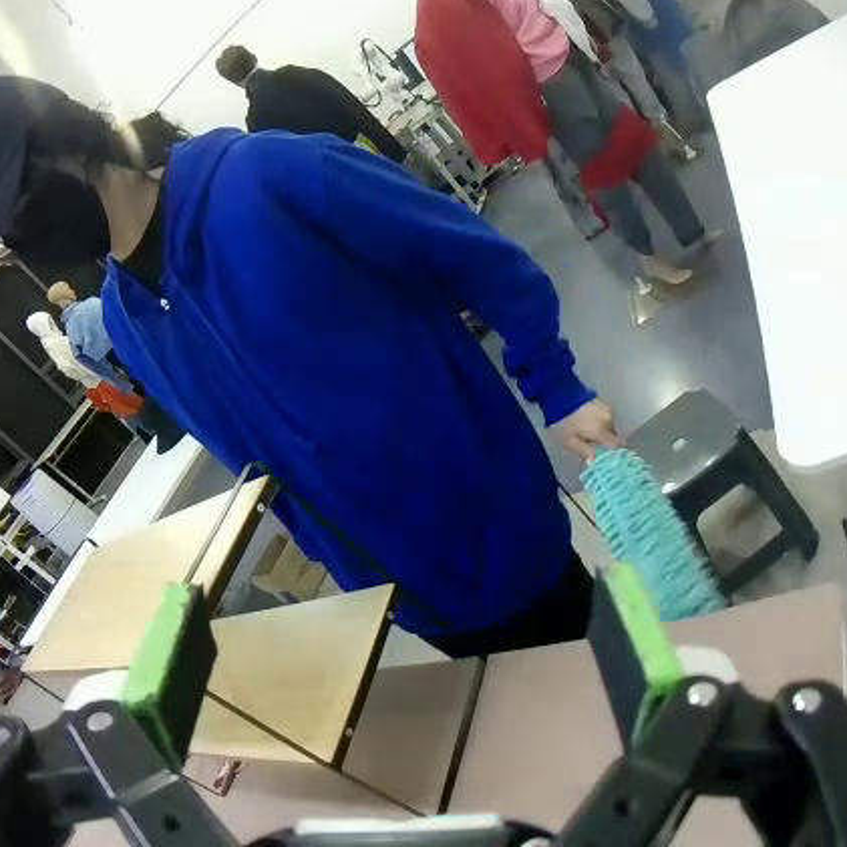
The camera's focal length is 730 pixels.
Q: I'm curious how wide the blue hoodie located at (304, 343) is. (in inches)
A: roughly 15.3 inches
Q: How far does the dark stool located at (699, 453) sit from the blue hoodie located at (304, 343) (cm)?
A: roughly 94.3 centimetres
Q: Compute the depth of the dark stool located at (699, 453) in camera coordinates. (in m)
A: roughly 1.346 metres
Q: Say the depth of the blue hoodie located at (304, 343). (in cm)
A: roughly 77.4 centimetres
